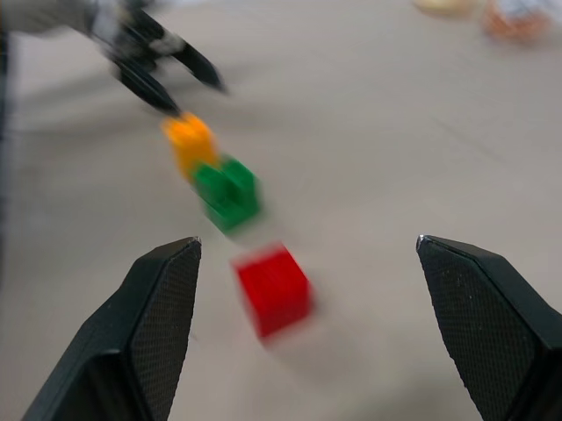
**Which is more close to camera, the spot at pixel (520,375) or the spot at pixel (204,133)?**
The spot at pixel (520,375) is in front.

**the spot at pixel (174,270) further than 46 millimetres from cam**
Yes.

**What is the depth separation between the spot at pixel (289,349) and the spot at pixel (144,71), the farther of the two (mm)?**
I'd say 155 millimetres.

